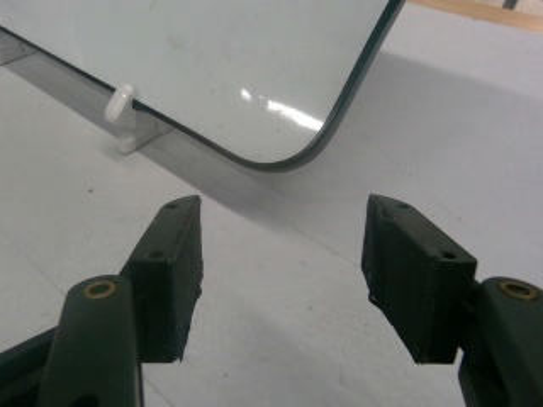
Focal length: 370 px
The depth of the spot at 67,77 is 0.273 m.
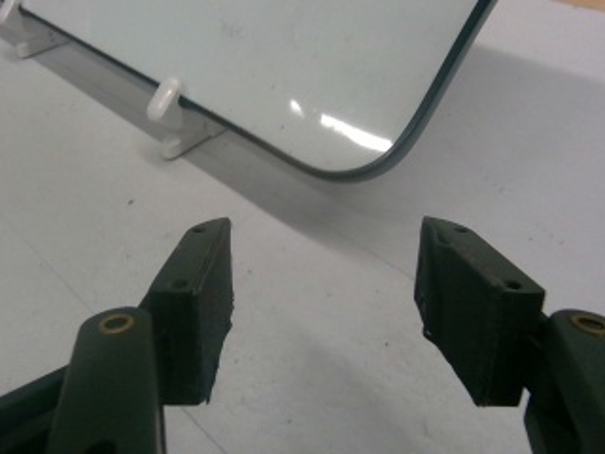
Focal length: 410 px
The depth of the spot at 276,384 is 0.141 m.
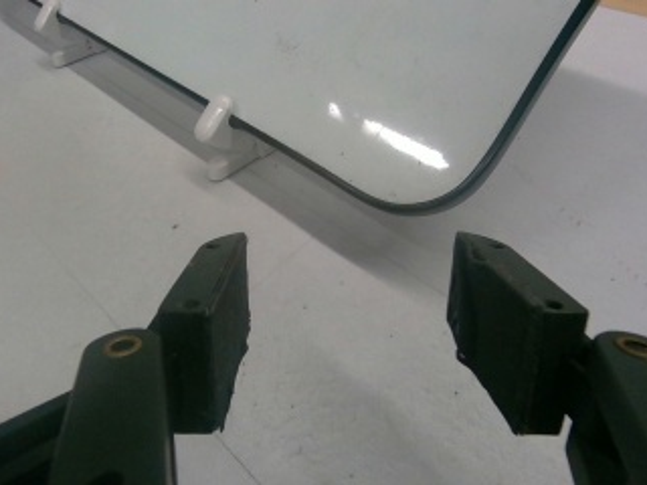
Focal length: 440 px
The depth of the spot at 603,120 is 0.242 m.
